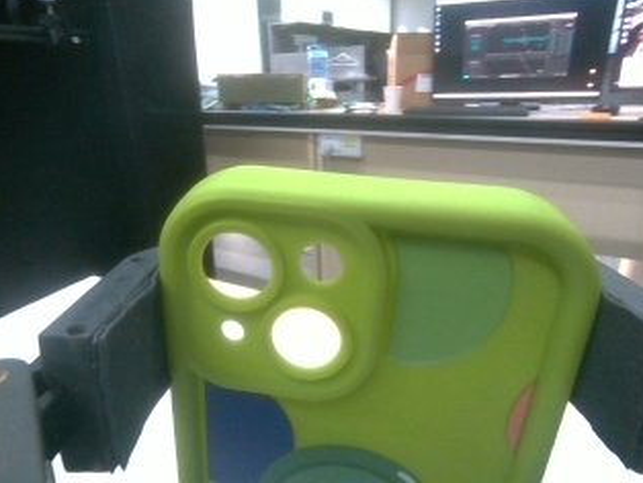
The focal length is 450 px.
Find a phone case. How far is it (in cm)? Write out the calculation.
Location: (383, 373)
Opposite edges: (166, 325), (590, 325)
Size in pixels = 590 − 166 = 424 px
Physical size ≈ 7.8 cm
Distance from the camera = focal length × physical size / size in pixels = 450 × 7.8 / 424 = 8.3 cm
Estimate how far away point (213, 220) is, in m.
0.079
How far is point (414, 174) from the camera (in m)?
1.604
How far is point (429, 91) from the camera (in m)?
1.801
